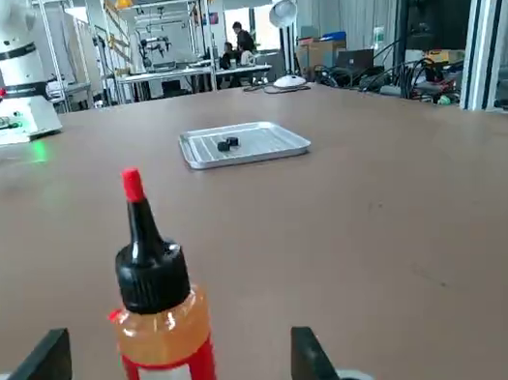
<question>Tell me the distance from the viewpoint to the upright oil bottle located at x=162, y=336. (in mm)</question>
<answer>113 mm</answer>
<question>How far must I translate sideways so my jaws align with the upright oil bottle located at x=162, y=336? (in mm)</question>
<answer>4 mm left</answer>
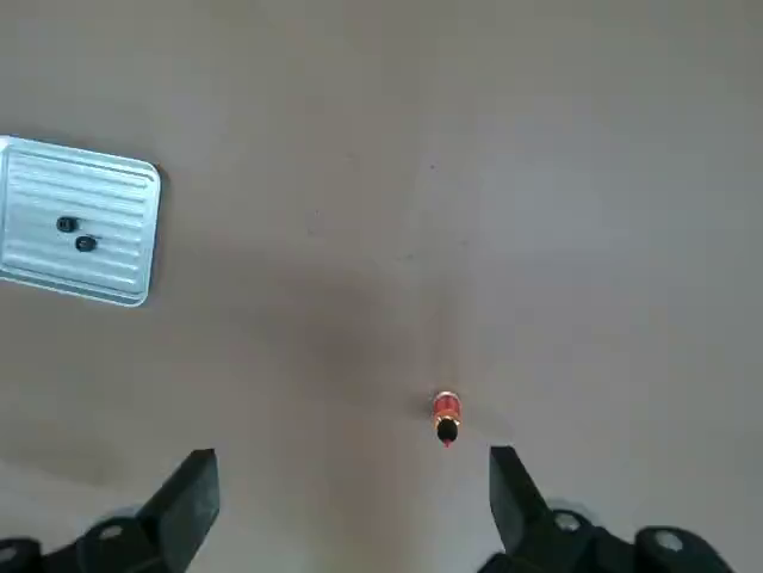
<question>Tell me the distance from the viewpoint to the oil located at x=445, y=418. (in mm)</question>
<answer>535 mm</answer>
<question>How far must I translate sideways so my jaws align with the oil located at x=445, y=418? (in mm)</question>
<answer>79 mm right</answer>
